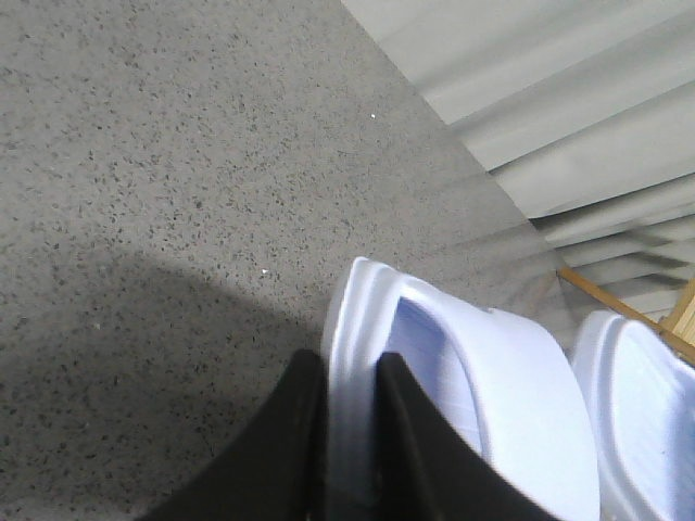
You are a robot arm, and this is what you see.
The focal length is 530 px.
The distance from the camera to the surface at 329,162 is 420 millimetres.
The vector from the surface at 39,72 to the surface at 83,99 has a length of 21 millimetres.
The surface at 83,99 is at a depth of 254 millimetres.
